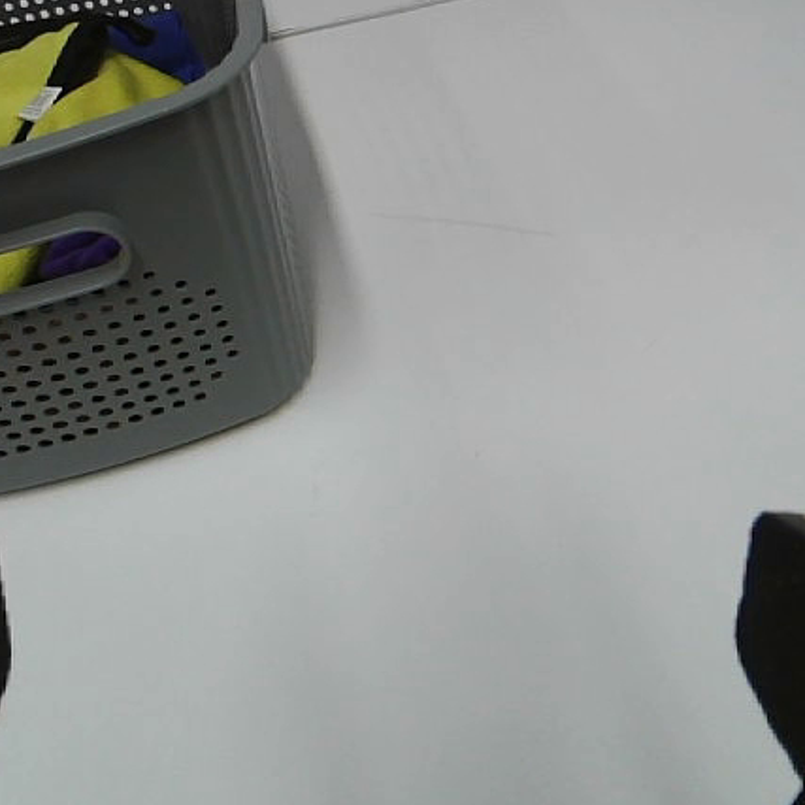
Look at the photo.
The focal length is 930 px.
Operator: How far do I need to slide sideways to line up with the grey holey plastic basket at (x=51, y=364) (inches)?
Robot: The left-right offset of the grey holey plastic basket at (x=51, y=364) with respect to the end effector is 4.8 in left.
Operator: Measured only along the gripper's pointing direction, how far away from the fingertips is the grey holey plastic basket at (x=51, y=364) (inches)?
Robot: To be level with the grey holey plastic basket at (x=51, y=364), the gripper must still advance 9.6 in.
